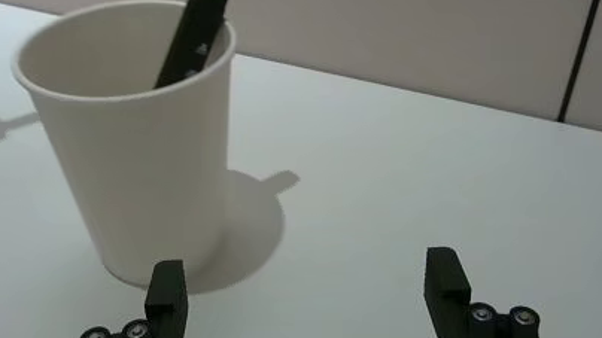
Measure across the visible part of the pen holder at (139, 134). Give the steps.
Real span ≈ 13.6 cm
Edges: (102, 6), (215, 248)
Apparent span = √((215 − 102)² + (248 − 6)²) = 267 px
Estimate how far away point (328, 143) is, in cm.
39.0
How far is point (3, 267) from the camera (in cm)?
30.8
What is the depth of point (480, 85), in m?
0.411
